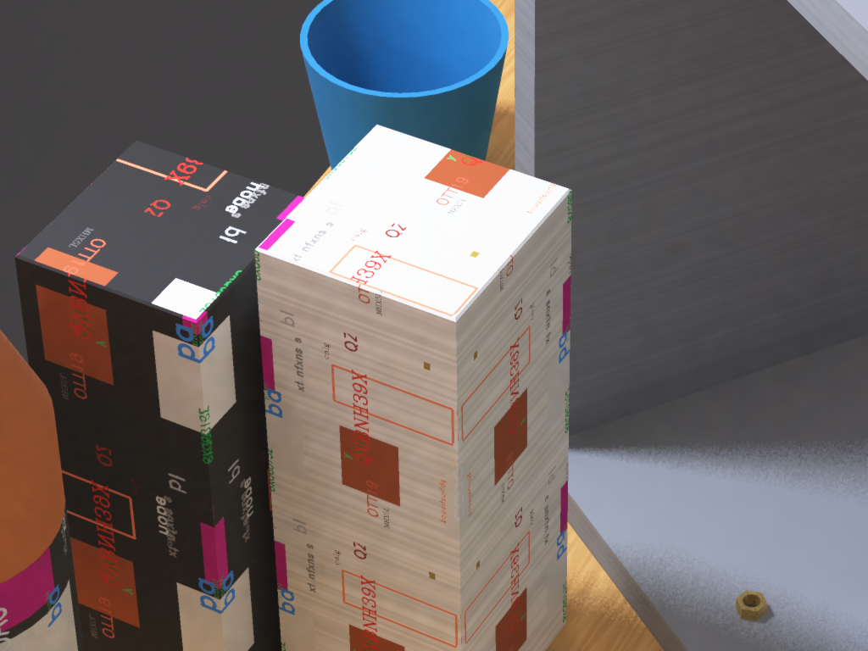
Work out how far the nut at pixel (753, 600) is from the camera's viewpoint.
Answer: 114.6 centimeters.
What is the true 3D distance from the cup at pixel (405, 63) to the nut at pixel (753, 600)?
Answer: 32.0 centimeters.
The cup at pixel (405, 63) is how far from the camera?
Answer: 135.5 centimeters.
